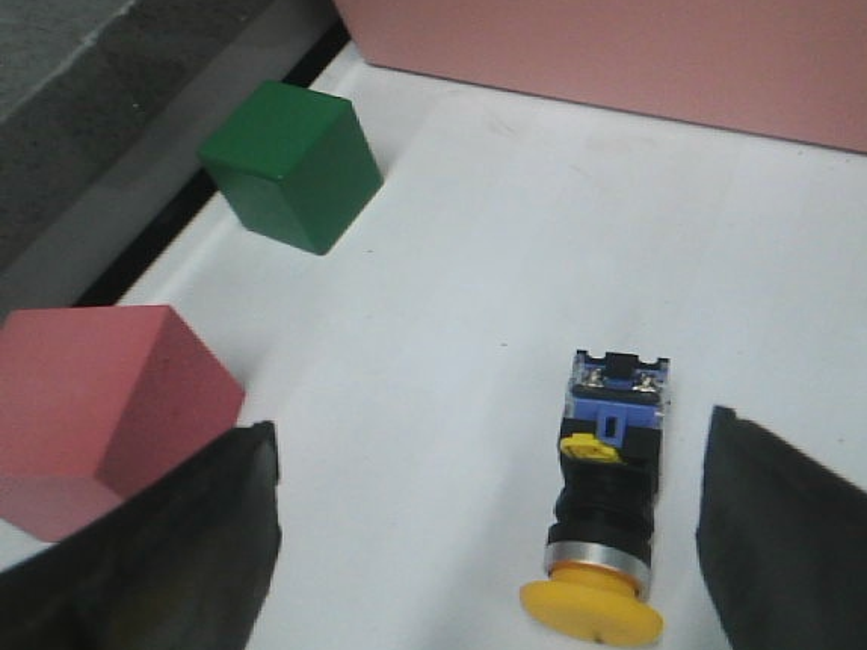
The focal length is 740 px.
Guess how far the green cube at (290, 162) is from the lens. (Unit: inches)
Approx. 11.5 in.

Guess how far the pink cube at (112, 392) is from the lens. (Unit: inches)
Approx. 8.9 in.

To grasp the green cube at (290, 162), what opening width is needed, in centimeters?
Approx. 6.6 cm.

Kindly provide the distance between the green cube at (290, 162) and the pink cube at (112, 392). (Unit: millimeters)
Approx. 112 mm.

